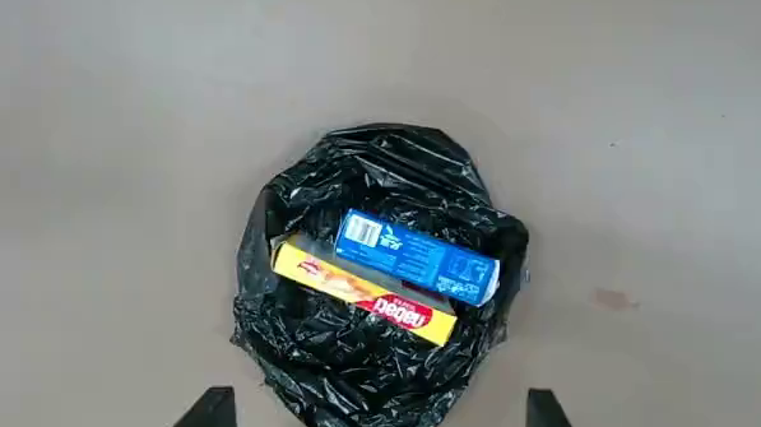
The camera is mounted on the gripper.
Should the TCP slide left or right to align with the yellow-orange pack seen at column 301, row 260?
left
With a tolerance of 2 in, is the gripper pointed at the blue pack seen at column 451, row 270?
No.
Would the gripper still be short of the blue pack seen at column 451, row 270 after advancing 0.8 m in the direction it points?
No.
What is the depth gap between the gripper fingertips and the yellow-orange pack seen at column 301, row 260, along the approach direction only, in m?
0.351
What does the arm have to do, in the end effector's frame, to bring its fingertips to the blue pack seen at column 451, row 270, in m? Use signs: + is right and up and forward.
0.048, -0.038, 0.397
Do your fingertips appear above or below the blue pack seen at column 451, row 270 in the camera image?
Below.
